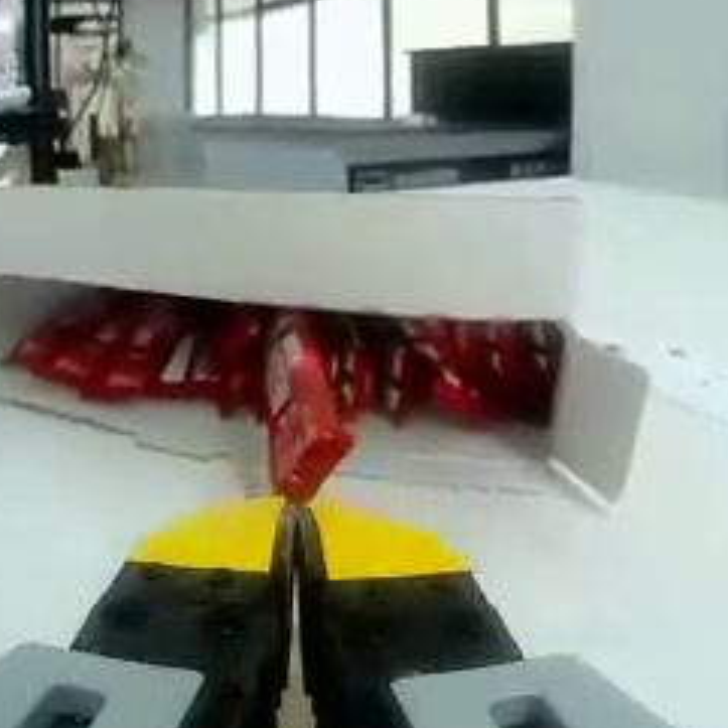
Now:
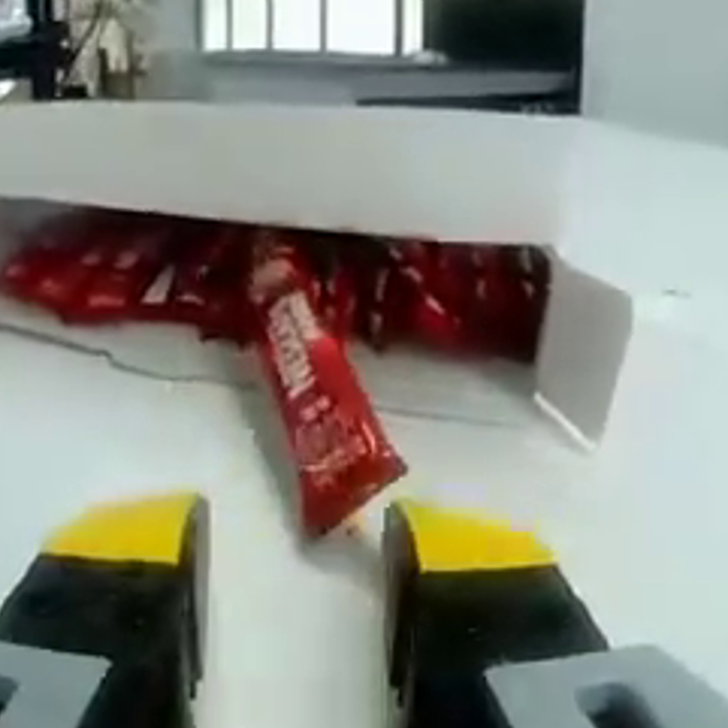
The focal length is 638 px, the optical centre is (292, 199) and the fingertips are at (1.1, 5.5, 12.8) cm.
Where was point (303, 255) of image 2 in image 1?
[319, 334]
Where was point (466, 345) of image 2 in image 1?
[483, 417]
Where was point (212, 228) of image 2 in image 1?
[231, 306]
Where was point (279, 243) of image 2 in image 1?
[294, 322]
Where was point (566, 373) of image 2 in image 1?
[581, 437]
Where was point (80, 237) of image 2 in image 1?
[95, 316]
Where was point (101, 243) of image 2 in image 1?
[117, 321]
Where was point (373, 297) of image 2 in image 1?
[390, 373]
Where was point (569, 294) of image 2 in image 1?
[582, 362]
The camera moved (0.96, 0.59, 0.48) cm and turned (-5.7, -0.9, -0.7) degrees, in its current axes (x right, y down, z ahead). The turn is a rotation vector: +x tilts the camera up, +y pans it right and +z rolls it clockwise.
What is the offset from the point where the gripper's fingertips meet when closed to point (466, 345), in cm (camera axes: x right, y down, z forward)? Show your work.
Same point in image 1: (483, 417)
Lens distortion: too large to triangulate
Estimated depth ≈ 20.4 cm
Right of the camera ≈ 5.8 cm
Down from the camera ≈ 4.9 cm
From the fingertips = (right, down, depth) - fingertips = (5.8, 4.9, 20.4) - (1.1, 5.5, 12.8) = (4.7, -0.6, 7.6) cm
Would the fingertips close on that exact spot? no
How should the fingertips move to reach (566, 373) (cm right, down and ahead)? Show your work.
Same point in image 1: (581, 437)
Lens distortion: too large to triangulate
Estimated depth ≈ 16.9 cm
Right of the camera ≈ 8.0 cm
Down from the camera ≈ 5.1 cm
From the fingertips = (right, down, depth) - fingertips = (8.0, 5.1, 16.9) - (1.1, 5.5, 12.8) = (6.9, -0.4, 4.1) cm
Would the fingertips close on that exact spot? no
